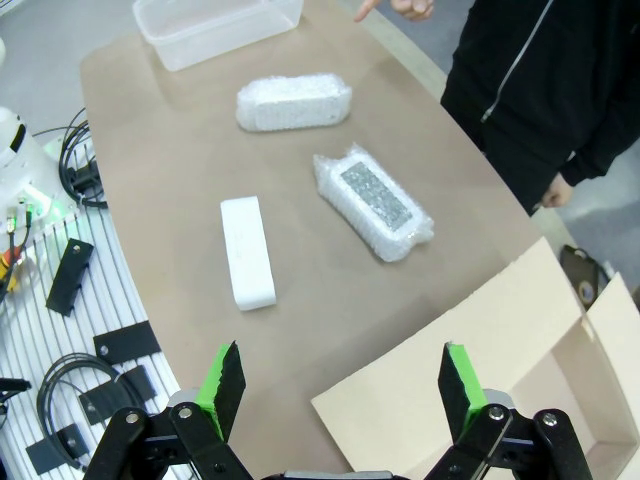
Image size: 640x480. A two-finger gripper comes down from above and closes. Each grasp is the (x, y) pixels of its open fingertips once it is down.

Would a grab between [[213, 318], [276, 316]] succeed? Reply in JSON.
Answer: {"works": false, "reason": "slips"}

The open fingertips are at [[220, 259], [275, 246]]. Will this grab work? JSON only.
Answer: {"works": true}

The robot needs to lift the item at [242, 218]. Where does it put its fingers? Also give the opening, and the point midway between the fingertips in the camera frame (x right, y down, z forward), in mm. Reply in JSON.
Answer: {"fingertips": [[222, 259], [274, 249]], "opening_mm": 66, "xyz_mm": [-90, 6, 448]}

